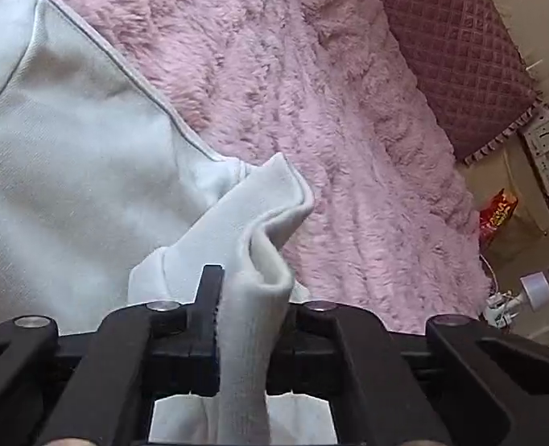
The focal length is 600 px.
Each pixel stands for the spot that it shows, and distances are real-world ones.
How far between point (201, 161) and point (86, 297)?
16.4 cm

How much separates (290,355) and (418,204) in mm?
1315

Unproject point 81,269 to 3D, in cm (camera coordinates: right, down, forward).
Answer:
(-6.1, 1.6, 18.7)

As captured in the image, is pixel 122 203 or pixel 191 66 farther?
pixel 191 66

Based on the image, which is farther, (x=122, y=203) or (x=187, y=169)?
(x=187, y=169)

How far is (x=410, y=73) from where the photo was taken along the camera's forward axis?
173.1cm

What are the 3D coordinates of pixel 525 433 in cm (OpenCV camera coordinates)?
(3.0, 2.6, 6.6)

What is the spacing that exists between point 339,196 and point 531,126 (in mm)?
1574

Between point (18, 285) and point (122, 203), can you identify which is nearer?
point (18, 285)

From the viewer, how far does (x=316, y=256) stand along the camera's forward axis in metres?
0.468

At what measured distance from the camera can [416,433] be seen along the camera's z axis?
7.0 cm

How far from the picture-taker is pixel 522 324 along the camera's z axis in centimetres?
267.3

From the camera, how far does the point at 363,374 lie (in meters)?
0.086

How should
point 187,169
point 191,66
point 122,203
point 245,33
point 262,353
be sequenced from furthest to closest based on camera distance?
1. point 245,33
2. point 191,66
3. point 187,169
4. point 122,203
5. point 262,353

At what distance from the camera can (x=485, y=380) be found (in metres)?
0.081

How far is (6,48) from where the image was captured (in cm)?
19.0

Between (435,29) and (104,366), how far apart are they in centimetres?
185.1

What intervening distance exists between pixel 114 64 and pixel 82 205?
11.5cm

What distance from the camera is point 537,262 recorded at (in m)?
2.490

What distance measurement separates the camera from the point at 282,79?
712mm

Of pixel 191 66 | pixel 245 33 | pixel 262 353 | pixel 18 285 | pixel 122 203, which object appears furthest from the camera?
pixel 245 33

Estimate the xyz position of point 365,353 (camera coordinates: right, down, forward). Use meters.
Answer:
(0.014, 0.021, 0.093)

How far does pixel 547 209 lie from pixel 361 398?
7.429 ft
